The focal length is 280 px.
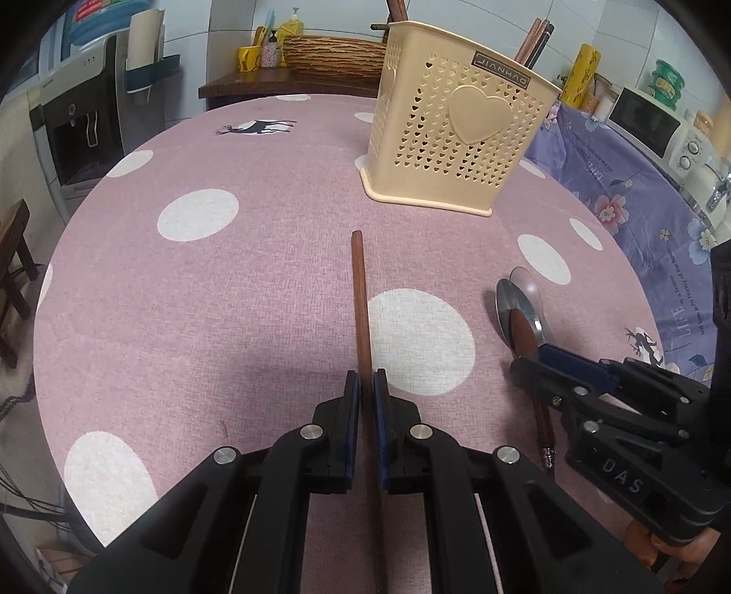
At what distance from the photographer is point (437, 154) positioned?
0.196 meters

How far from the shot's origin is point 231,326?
0.446ft

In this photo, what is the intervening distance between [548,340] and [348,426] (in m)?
0.147

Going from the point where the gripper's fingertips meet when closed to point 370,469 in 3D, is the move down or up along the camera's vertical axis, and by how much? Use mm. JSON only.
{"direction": "down", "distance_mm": 37}

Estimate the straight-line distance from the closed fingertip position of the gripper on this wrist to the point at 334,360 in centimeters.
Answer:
1.9

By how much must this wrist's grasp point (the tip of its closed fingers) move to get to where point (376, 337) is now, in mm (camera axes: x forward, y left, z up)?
(19, -6, 18)

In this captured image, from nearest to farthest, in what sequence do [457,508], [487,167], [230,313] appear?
[457,508] → [230,313] → [487,167]

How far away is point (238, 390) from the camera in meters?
0.117

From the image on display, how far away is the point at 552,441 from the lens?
0.392 ft

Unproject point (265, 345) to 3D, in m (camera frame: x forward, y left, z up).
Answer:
(0.134, 0.051, -0.019)

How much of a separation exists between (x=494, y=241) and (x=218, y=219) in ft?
0.761

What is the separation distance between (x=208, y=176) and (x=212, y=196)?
0.135ft

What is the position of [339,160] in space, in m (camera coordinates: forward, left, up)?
(0.264, 0.028, 0.152)

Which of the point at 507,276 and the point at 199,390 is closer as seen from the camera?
the point at 199,390

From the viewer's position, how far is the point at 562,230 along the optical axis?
0.295 m

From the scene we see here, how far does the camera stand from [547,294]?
0.673 feet

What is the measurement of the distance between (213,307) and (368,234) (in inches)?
4.64

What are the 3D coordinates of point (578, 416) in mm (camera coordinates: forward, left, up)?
(88, -91, -47)

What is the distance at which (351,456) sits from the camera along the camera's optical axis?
0.073 m

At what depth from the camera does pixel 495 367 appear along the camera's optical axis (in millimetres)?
153

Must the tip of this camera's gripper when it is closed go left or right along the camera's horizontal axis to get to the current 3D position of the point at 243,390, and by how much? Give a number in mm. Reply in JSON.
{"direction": "left", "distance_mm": 57}

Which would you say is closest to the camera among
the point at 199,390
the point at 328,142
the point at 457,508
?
the point at 457,508

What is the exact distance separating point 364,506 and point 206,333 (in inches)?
4.50

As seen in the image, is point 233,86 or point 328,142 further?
point 233,86

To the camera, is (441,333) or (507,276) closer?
(441,333)

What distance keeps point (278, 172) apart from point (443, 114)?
0.156m

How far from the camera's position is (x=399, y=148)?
0.191 metres
